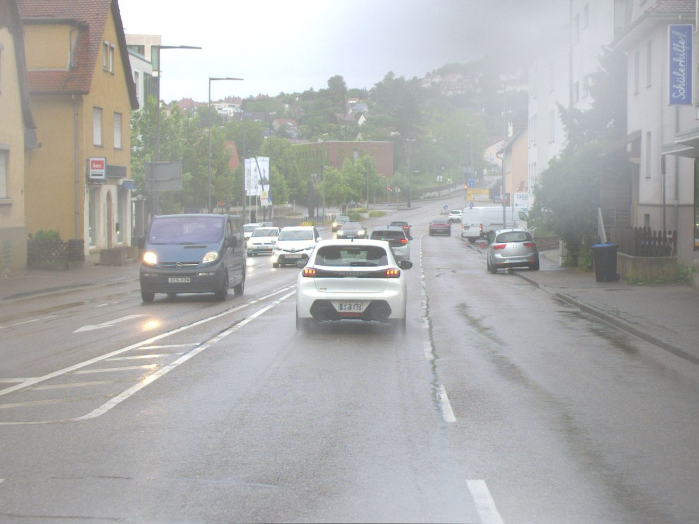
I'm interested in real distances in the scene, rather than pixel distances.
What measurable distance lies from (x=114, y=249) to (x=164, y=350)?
38.6 metres

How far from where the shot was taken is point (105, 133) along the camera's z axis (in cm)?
5581

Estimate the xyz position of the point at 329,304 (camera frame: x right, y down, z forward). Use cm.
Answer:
(-30, 62, 2187)

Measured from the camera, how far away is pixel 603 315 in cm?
2903

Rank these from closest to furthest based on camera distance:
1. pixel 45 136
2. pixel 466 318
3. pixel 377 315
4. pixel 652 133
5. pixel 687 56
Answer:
pixel 377 315
pixel 466 318
pixel 687 56
pixel 652 133
pixel 45 136

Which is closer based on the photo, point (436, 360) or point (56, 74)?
point (436, 360)

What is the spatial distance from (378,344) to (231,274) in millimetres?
11503

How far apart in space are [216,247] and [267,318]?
251 inches

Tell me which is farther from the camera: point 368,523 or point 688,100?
point 688,100

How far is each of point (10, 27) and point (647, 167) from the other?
20.7 meters

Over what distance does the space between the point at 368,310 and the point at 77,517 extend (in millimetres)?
13646

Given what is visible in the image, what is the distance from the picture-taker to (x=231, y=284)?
108 ft

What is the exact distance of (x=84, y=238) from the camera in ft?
180

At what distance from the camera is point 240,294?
3301 cm

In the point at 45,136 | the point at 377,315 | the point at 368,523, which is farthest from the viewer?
the point at 45,136

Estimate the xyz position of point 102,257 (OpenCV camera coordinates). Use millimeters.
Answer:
(-9153, -150, 55386)

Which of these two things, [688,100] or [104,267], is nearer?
[688,100]

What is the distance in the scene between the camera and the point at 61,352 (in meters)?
19.4

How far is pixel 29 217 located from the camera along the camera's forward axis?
149ft

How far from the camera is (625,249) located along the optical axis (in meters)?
42.1

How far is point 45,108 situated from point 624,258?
76.2ft

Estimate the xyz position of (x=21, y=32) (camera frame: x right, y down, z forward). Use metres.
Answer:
(-9.78, -6.80, 44.60)

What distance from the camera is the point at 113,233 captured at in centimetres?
5766
